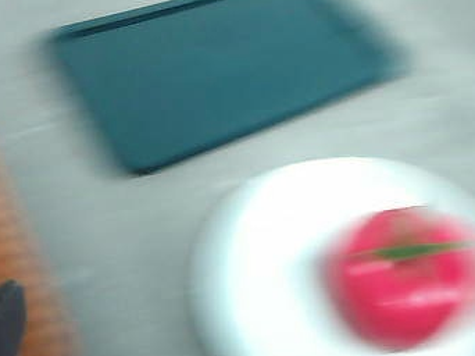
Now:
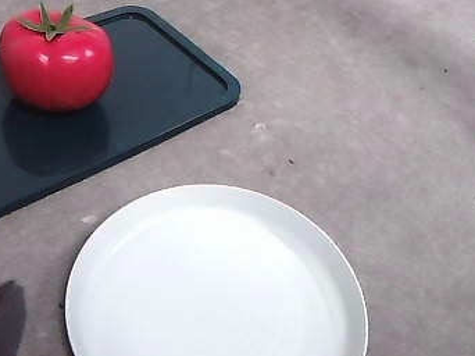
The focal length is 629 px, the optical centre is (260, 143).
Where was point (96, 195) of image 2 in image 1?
[257, 155]
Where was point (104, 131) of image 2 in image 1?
[267, 93]
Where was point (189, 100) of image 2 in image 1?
[352, 68]
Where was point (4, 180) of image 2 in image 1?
[173, 132]
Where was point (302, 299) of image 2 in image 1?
hidden
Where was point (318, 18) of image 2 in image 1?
out of view
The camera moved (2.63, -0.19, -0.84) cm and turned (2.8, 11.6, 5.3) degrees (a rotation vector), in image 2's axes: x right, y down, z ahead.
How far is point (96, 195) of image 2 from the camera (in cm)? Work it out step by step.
Match in image 1: (257, 155)
Lens distortion: small
Corrected for the turn = (257, 155) rotated by (-2.8, -11.6, -5.3) degrees = (130, 193)
Parallax in x = 130 − 96 = 34 px
Pixels from centre = 130 − 260 = -130 px
Depth = (focal length × move right − pixels from centre × move ahead) ÷ parallax = (629 × 2.63 − (-130) × (-0.84)) ÷ 34 = (1654.27 − 109.2) ÷ 34 = 1545.07 ÷ 34 = 45.4 cm
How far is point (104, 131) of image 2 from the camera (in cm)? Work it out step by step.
Match in image 1: (267, 93)
Lens distortion: small
Corrected for the turn = (267, 93) rotated by (-2.8, -11.6, -5.3) degrees = (135, 129)
Parallax in x = 135 − 104 = 31 px
Pixels from centre = 135 − 260 = -125 px
Depth = (focal length × move right − pixels from centre × move ahead) ÷ parallax = (629 × 2.63 − (-125) × (-0.84)) ÷ 31 = (1654.27 − 105) ÷ 31 = 1549.27 ÷ 31 = 50.0 cm
